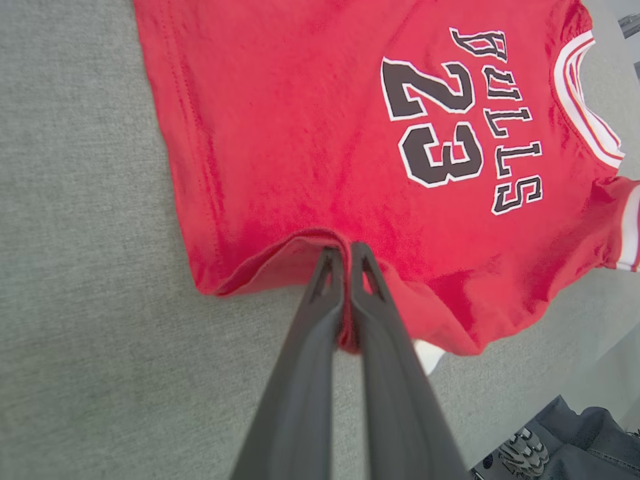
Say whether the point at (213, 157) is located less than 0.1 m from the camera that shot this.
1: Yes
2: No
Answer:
2: No
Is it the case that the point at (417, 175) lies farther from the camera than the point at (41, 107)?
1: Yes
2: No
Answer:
1: Yes
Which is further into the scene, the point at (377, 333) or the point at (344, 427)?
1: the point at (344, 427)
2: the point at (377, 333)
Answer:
1: the point at (344, 427)
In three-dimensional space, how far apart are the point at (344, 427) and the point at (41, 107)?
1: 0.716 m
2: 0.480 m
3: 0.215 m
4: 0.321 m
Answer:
3: 0.215 m
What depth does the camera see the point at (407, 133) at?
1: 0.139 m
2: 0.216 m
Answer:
2: 0.216 m
